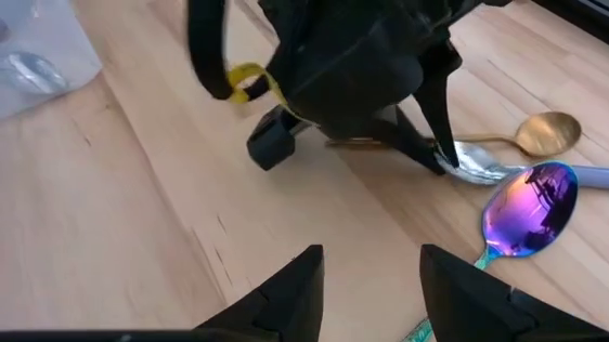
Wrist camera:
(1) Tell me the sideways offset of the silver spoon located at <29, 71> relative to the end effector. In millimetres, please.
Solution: Left by 245 millimetres.
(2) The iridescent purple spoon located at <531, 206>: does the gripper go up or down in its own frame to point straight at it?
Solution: Down.
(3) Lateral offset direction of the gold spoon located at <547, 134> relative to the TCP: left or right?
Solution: Right.
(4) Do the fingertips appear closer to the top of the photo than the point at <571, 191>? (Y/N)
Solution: N.
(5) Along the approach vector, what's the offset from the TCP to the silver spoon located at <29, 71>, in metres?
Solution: 0.178 metres.
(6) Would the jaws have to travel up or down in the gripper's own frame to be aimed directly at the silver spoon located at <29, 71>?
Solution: Up.
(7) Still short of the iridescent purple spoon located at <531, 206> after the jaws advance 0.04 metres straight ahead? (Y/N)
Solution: Y.
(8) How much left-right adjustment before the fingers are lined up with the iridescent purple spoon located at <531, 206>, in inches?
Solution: Right by 4.0 inches.
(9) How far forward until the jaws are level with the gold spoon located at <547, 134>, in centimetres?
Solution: 16.9 centimetres.
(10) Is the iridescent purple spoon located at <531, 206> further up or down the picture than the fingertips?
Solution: Up.
